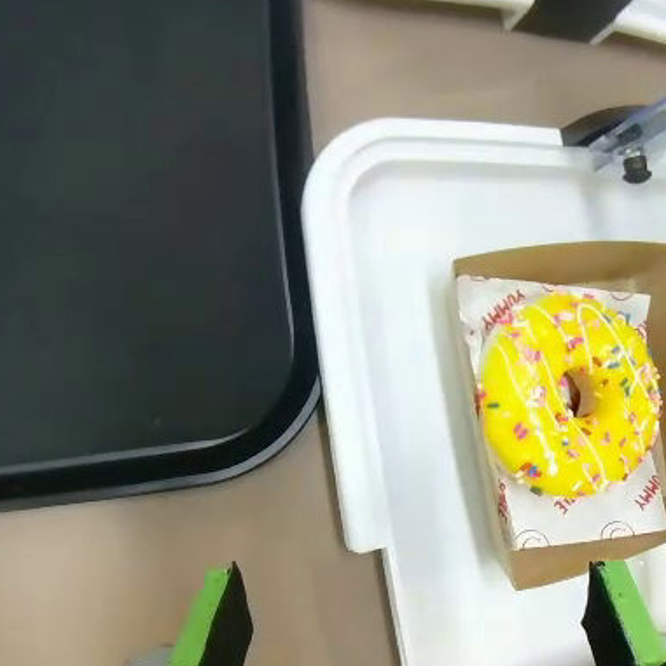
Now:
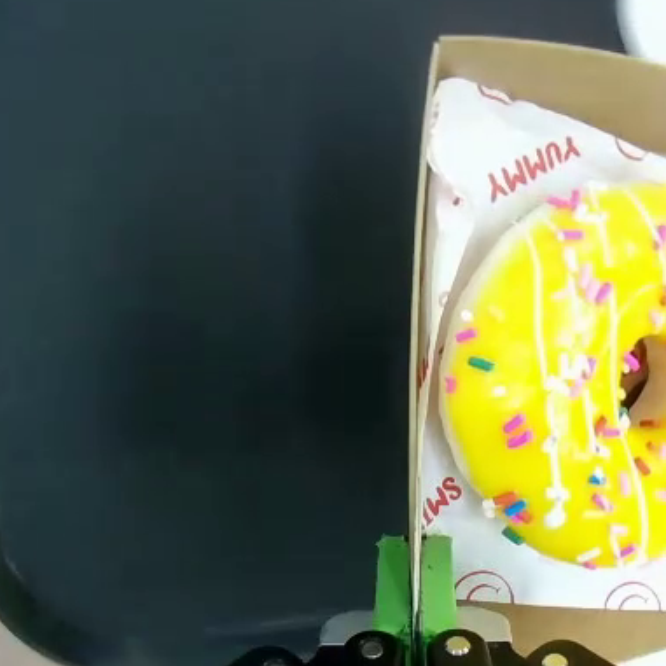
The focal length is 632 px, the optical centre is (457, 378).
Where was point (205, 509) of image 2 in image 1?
out of view
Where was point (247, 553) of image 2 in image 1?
out of view
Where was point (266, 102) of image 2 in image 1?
[17, 35]
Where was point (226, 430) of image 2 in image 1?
out of view
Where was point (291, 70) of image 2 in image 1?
[36, 14]
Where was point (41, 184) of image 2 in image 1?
out of view
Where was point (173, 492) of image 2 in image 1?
out of view
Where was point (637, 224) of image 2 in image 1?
moved
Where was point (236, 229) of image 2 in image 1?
out of view
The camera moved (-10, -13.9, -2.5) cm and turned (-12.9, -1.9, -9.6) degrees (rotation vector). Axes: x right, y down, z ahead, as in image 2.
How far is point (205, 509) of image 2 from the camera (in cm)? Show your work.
In image 1: out of view, so can't triangulate
Estimated depth ~ 22.0 cm
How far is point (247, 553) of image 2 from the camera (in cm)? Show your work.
In image 1: out of view, so can't triangulate
Estimated depth ~ 22.9 cm
